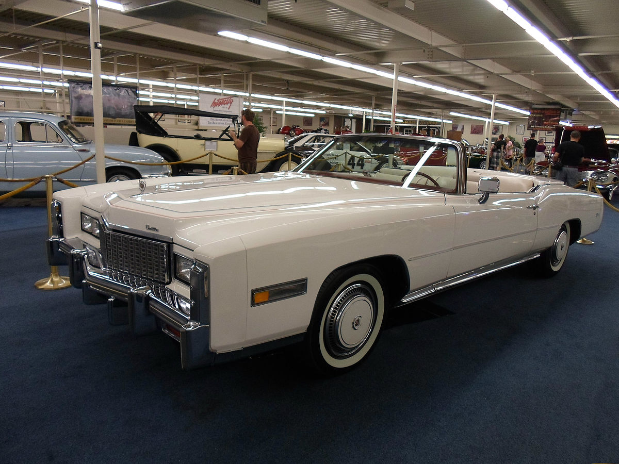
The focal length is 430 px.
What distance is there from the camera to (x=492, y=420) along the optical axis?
2.24 meters

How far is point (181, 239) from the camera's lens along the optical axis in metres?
1.95

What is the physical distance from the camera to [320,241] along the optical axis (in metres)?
2.09

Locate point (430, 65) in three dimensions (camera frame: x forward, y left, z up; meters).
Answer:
(15.62, -4.43, 6.11)

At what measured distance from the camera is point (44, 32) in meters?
12.0

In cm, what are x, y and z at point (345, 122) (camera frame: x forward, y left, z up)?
(3356, -282, 863)

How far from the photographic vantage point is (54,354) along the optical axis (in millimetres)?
2705

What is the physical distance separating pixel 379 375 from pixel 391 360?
0.22 meters

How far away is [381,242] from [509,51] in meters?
11.6

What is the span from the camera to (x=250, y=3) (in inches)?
237

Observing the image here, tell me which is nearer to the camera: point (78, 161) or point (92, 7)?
point (92, 7)

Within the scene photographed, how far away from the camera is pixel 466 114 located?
116 ft

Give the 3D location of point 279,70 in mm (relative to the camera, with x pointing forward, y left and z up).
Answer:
(17000, 1182, 6426)

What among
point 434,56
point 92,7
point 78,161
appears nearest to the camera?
point 92,7

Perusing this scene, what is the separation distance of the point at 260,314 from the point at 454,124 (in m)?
46.1

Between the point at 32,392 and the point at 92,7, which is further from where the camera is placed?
the point at 92,7

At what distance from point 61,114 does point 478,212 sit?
1499 cm

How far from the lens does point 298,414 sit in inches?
87.6

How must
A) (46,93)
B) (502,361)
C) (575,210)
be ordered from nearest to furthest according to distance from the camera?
(502,361) < (575,210) < (46,93)

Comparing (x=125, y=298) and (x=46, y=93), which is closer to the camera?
(x=125, y=298)

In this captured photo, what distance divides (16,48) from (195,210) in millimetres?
17053

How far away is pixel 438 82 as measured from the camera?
1953 cm

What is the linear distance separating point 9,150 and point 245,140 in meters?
3.85
